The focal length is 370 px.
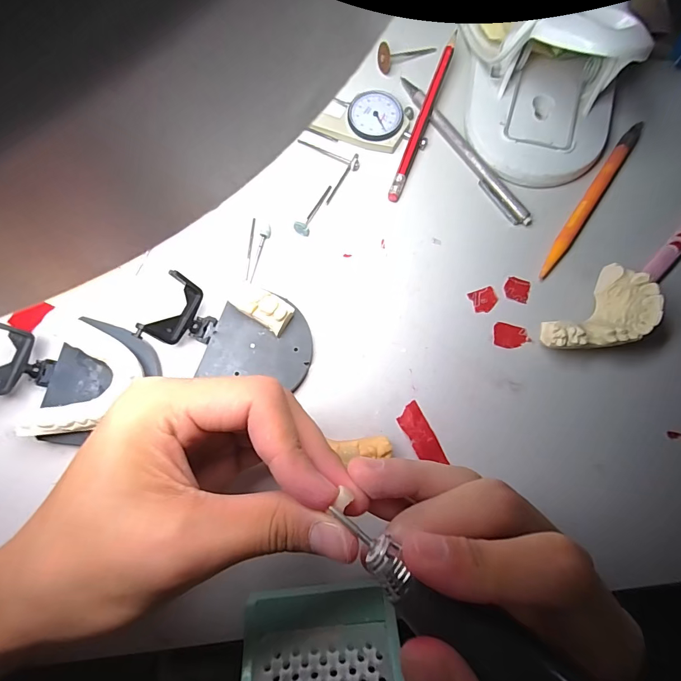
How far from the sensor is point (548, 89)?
253 millimetres

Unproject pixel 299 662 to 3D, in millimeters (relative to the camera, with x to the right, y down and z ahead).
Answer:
(-20, 155, 179)

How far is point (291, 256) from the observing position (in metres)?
0.245

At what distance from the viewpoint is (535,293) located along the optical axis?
0.786 ft

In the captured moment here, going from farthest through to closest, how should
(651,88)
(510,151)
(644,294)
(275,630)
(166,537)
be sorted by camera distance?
(651,88)
(510,151)
(644,294)
(275,630)
(166,537)

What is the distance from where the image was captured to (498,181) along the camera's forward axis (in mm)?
249

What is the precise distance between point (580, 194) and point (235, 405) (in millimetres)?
260

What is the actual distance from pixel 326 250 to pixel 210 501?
0.550ft

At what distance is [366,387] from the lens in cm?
22.7

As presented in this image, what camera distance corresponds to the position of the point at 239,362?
21.8cm

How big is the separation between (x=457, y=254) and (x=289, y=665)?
0.245m

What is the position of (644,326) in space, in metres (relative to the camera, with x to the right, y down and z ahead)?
(0.171, -0.008, 0.209)

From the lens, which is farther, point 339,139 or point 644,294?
point 339,139

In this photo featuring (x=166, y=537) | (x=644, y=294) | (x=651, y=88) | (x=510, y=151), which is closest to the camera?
(x=166, y=537)

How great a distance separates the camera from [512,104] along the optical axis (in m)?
0.252

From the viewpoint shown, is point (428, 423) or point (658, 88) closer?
point (428, 423)

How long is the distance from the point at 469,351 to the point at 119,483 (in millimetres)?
190

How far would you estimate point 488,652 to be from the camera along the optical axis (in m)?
0.111

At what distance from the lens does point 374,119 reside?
25.5 cm

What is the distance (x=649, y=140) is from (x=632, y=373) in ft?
0.558

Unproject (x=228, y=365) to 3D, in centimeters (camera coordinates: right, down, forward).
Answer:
(-6.5, 1.5, 21.6)

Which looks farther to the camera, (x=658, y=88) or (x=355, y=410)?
(x=658, y=88)

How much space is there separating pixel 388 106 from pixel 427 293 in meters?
0.134
